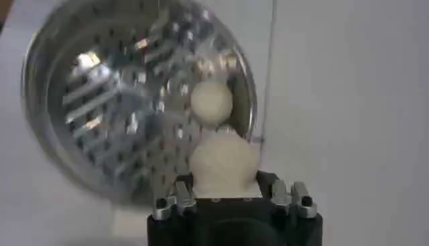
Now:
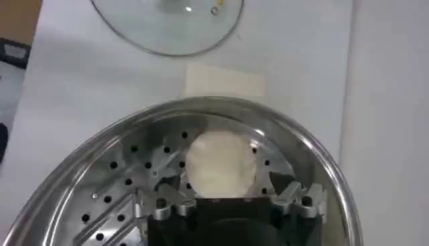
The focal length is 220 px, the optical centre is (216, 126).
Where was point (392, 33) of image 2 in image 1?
[300, 17]
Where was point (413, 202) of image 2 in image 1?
[318, 136]
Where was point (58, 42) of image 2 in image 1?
out of view
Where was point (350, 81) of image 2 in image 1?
[272, 45]
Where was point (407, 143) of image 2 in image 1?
[314, 94]
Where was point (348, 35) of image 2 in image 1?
[270, 13]
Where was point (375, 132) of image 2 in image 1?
[289, 81]
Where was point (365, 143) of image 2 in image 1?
[283, 88]
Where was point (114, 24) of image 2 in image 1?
out of view
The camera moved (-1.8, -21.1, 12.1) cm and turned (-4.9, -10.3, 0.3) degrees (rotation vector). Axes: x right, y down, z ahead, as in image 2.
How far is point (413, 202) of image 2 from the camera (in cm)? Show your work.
Same point in image 1: (318, 136)
Lens distortion: small
With the camera's turn undone = (318, 136) rotated by (4.9, 10.3, -0.3) degrees = (371, 116)
Disparity in y = 116 - 202 = -86 px
Pixels from centre = 116 - 126 = -10 px
Depth = (focal length × move down - pixels from centre × move ahead) / disparity = (220 × (-21.1) - (-10) × 12.1) / (-86) = (-4642 - (-121)) / (-86) = -4521 / (-86) = 52.6 cm
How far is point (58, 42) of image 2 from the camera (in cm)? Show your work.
Same point in image 1: out of view, so can't triangulate
Depth ≈ 34.0 cm
